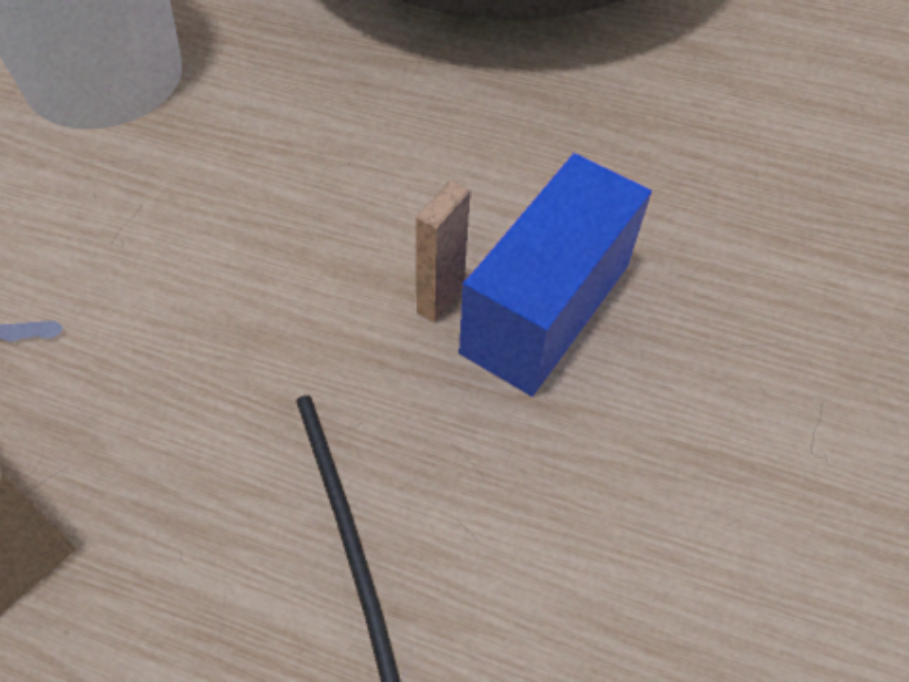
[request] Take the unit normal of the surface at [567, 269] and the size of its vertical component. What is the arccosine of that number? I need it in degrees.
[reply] 0
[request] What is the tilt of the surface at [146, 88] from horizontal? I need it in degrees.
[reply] 86
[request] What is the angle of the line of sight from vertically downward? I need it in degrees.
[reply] 33
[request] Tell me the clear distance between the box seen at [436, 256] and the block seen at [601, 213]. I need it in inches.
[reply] 0.5
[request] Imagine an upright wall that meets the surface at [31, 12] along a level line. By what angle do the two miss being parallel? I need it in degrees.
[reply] 4
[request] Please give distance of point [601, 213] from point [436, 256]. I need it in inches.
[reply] 2.2
